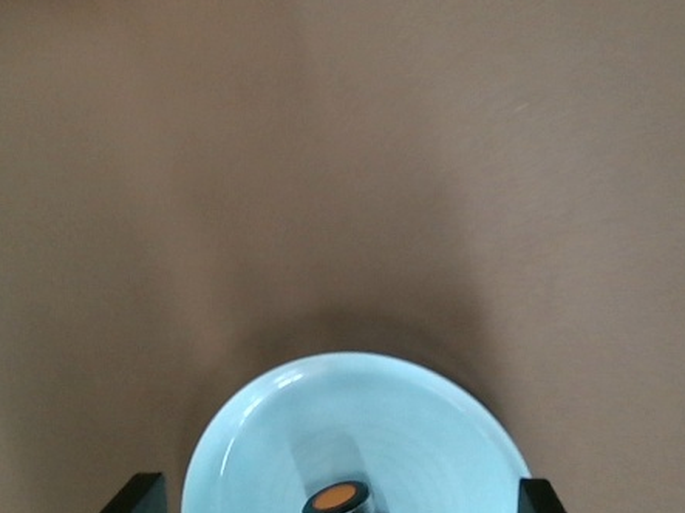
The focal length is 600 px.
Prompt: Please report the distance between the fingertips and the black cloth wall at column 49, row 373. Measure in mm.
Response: No black cloth wall in view

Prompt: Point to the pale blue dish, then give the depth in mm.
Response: column 243, row 475, 317 millimeters

